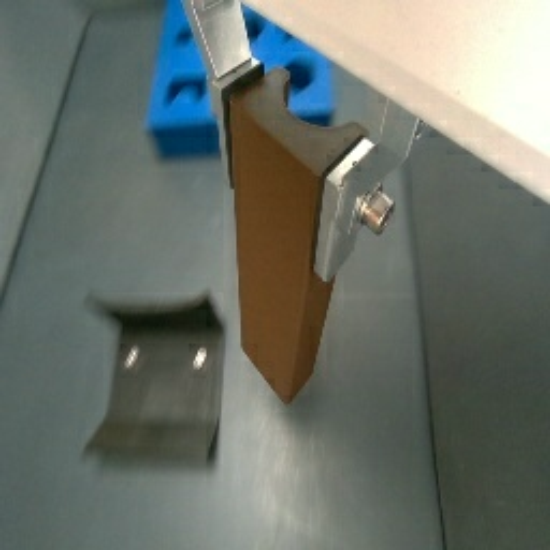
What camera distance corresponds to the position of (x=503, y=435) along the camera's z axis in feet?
0.853

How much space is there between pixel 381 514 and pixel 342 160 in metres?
0.277

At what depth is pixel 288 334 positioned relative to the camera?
0.572 feet

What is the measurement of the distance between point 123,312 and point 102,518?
0.494 feet

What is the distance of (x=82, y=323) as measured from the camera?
39.0 cm

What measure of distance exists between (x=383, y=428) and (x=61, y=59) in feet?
1.982

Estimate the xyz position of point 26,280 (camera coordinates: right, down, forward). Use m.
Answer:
(-0.304, 0.005, 0.418)

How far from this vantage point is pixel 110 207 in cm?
43.9

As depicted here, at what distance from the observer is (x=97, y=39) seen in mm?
554

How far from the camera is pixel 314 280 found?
14.9 centimetres

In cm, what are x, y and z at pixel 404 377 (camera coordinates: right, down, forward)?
(13.6, 7.6, 33.2)

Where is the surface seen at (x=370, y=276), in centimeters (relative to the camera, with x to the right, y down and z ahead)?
(11.3, 0.1, 36.9)

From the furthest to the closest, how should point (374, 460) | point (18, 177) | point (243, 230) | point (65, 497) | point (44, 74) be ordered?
1. point (44, 74)
2. point (18, 177)
3. point (65, 497)
4. point (374, 460)
5. point (243, 230)

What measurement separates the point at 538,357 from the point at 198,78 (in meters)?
0.416

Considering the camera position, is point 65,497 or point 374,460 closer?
point 374,460

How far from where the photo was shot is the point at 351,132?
0.116 metres

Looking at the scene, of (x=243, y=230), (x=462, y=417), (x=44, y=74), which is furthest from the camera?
(x=44, y=74)

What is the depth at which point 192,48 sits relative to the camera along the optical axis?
1.458ft

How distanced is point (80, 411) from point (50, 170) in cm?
27.2

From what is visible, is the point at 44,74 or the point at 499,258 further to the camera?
the point at 44,74

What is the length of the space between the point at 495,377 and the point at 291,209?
245 millimetres

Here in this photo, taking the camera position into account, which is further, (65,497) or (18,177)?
(18,177)

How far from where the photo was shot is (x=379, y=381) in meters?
0.333
